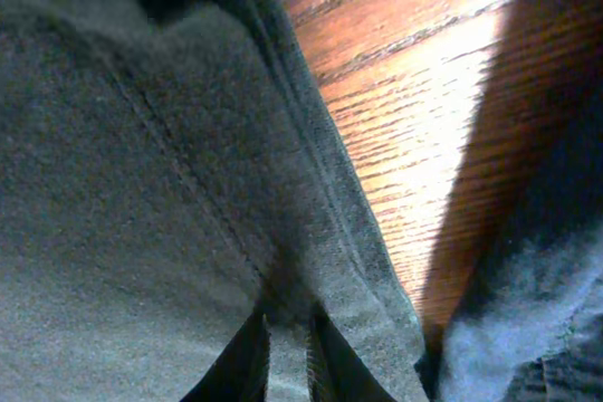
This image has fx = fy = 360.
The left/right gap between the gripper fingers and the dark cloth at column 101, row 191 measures 3.9 centimetres to the left.
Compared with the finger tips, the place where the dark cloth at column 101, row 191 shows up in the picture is higher.
